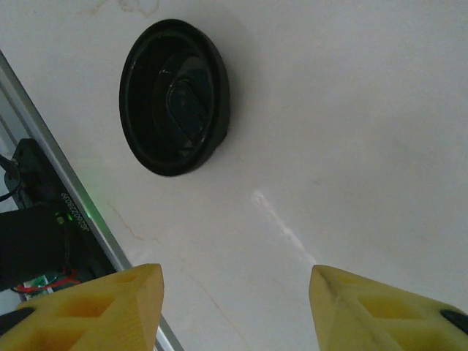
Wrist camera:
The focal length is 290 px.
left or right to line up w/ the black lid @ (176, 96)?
left
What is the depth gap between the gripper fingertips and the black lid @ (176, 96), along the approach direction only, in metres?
about 0.124 m
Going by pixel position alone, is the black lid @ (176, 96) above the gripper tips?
yes
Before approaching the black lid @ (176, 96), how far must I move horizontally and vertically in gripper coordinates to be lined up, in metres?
left 0.040 m, up 0.034 m
